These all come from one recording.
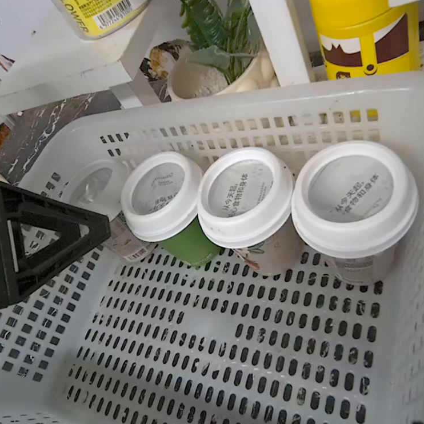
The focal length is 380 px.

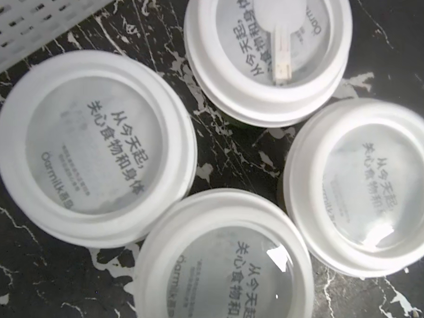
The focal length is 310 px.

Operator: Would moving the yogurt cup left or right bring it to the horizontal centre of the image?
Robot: right
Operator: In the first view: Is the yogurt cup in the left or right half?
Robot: right
